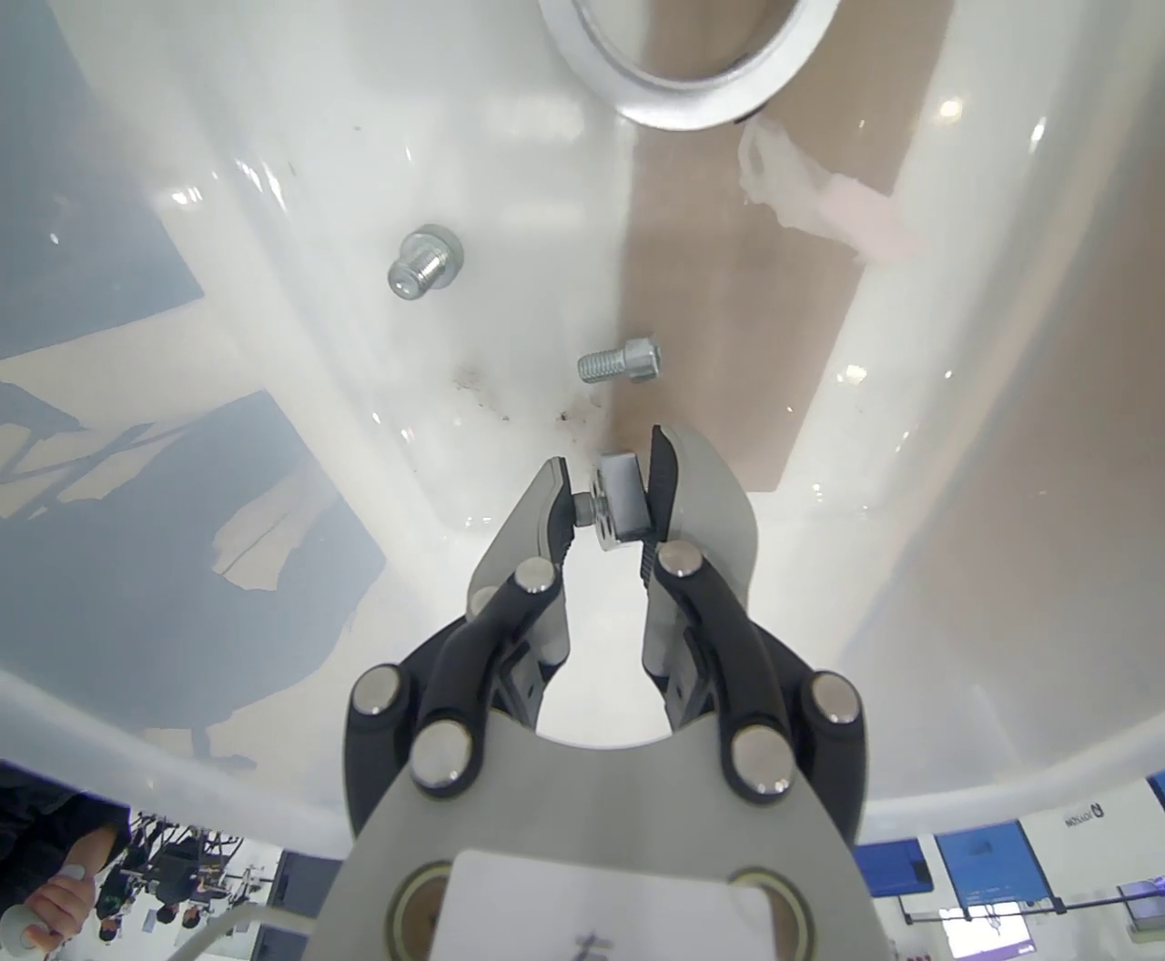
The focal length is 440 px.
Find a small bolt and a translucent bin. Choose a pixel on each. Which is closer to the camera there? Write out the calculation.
Small bolt: at (640, 359), depth ~ 11.4 cm
Translucent bin: at (1001, 455), depth ~ 14.3 cm
Compare the depths: 11.4 < 14.3
Closer: small bolt
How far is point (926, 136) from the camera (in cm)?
9.1
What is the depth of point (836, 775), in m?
0.060
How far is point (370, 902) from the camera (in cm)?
4.4
